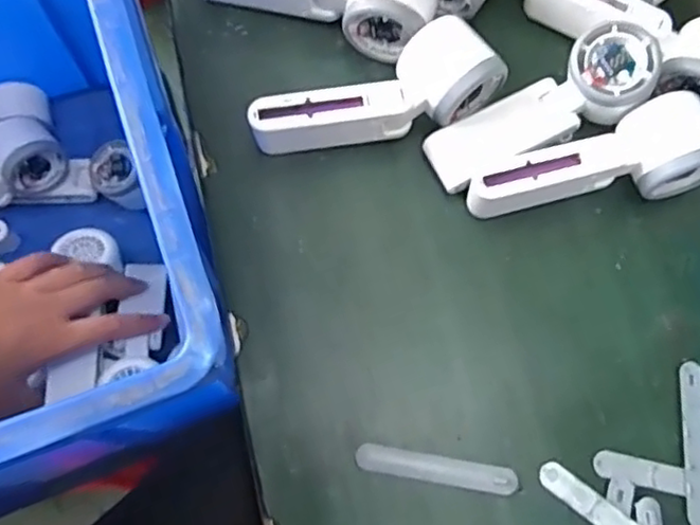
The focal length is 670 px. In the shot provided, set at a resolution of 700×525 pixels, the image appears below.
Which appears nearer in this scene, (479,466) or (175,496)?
(479,466)

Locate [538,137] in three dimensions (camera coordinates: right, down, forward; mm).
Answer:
(128, -85, 436)

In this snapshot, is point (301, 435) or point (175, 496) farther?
point (175, 496)

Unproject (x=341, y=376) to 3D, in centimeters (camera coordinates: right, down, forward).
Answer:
(-0.3, 6.8, 41.8)

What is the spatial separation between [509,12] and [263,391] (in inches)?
13.03

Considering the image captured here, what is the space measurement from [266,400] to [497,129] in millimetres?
229

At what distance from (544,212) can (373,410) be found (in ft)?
0.57

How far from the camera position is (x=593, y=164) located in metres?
0.41

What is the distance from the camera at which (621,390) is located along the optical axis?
41.3 centimetres

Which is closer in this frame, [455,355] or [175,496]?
[455,355]

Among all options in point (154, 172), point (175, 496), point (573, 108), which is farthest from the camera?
point (175, 496)

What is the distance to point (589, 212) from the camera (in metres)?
0.45

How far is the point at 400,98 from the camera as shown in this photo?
422 millimetres

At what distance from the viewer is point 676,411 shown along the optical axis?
0.41m

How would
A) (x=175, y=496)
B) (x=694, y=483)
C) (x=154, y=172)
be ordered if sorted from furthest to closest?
1. (x=175, y=496)
2. (x=694, y=483)
3. (x=154, y=172)

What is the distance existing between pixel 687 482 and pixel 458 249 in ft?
0.65

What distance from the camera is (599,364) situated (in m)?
0.42

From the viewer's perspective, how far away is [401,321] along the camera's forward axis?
0.43 meters

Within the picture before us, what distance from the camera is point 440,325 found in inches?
16.76

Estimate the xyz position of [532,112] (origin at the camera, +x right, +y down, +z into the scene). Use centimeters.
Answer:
(12.6, -10.3, 44.3)

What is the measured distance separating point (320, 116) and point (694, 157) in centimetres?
23.6

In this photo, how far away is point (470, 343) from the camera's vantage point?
42.2 centimetres

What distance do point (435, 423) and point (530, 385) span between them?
64 mm
